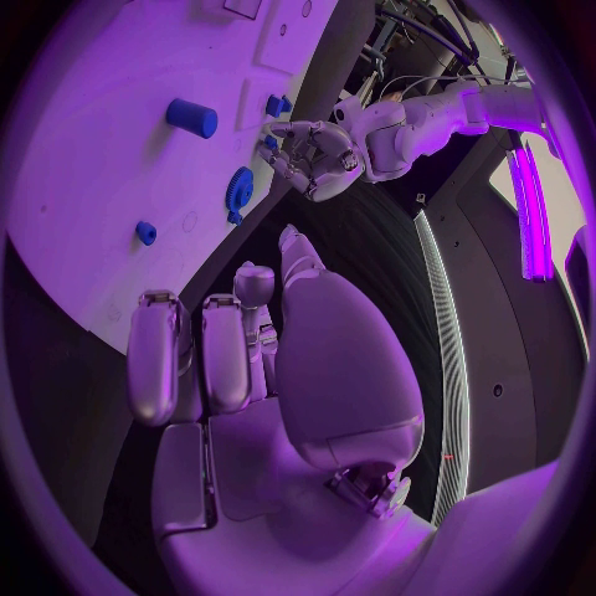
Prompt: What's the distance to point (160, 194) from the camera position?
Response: 11.1 cm

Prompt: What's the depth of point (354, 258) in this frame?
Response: 110.2 cm

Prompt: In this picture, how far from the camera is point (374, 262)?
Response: 120.2 cm

